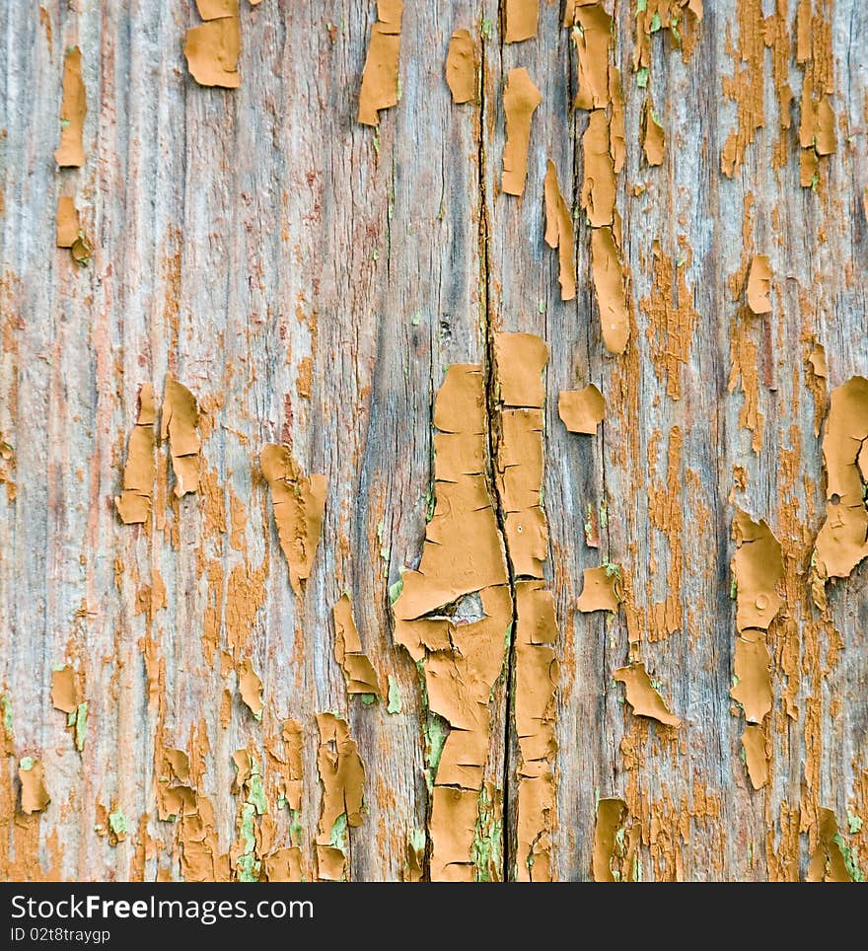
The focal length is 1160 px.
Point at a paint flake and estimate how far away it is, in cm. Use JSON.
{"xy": [295, 510], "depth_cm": 19.8}
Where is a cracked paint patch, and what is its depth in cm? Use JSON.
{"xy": [456, 621], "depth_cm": 19.7}
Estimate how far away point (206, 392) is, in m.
0.20
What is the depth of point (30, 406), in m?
0.20
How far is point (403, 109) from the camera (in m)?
0.20
